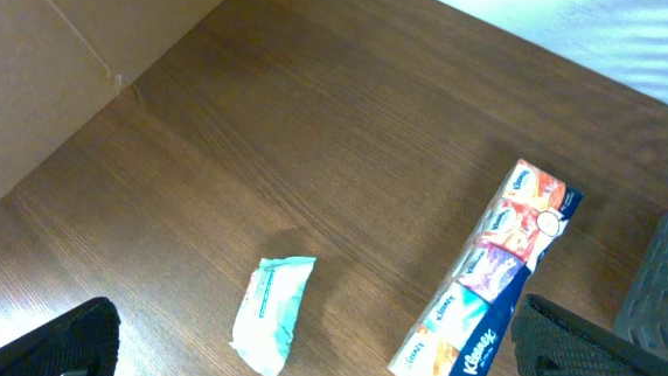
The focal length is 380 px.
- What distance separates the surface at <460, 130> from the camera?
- Estimated at 50.8 cm.
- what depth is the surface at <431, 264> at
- Depth: 44.1 cm.
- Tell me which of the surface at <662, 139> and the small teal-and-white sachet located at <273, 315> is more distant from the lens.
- The surface at <662, 139> is deeper.
